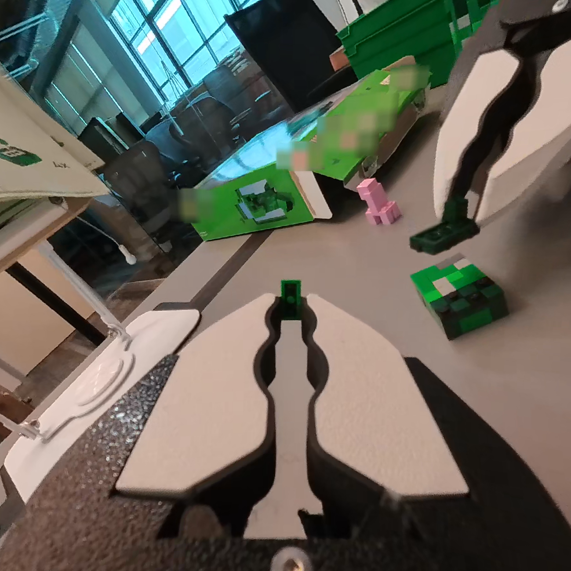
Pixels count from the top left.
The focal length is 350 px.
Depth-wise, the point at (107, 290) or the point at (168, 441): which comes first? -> The point at (168, 441).
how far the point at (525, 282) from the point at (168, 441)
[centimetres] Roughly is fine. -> Roughly 20 cm.
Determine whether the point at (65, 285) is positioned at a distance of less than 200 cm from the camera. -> No.
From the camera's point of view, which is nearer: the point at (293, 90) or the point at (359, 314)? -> The point at (359, 314).
